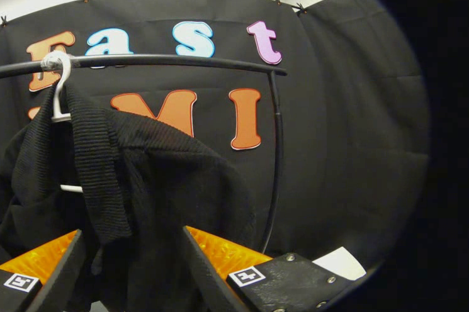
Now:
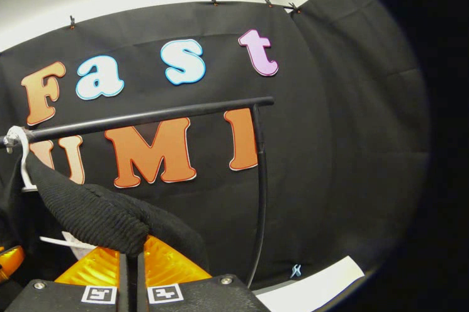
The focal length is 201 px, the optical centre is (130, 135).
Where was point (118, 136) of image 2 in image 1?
[124, 105]
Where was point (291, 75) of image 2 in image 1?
[293, 67]
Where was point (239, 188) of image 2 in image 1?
[238, 167]
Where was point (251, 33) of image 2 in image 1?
[259, 24]
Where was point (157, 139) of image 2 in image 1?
[163, 111]
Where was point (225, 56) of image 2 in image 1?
[234, 41]
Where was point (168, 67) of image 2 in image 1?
[179, 44]
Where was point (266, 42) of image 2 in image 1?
[272, 34]
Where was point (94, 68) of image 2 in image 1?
[104, 39]
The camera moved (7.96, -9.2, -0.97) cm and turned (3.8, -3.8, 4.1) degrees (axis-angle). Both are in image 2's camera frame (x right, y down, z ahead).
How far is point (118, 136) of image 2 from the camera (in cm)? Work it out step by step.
Match in image 1: (124, 105)
Lens distortion: small
Without the rotation = (124, 105) rotated by (-3.8, 3.8, -4.1) degrees = (136, 119)
Shift in x = 136 - 118 = 18 px
Pixels from centre = 136 - 130 = 6 px
Depth = (focal length * move right - pixels from centre * move ahead) / shift = (201 * 7.96 - 6 * (-0.97)) / 18 = (1599.96 - (-5.82)) / 18 = 1605.78 / 18 = 89.2 cm
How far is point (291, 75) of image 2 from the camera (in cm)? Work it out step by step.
Match in image 1: (293, 67)
Lens distortion: too large to triangulate
Depth by eye ~ 75.7 cm
